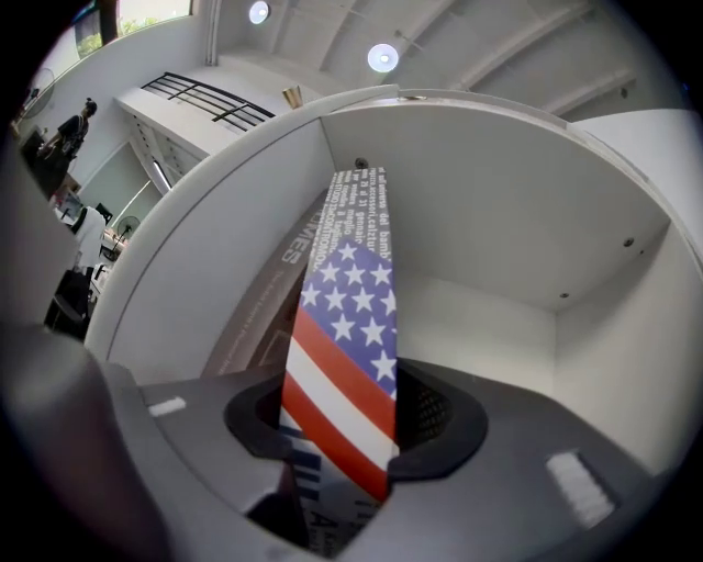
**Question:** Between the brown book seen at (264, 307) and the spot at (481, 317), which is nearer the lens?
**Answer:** the brown book seen at (264, 307)

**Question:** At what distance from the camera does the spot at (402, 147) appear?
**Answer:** 125 mm

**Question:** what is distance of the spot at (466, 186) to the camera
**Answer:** 127 mm

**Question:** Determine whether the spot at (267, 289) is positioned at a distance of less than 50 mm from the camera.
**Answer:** nope

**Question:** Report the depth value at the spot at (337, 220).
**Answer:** 88 mm

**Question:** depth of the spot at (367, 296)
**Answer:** 66 mm

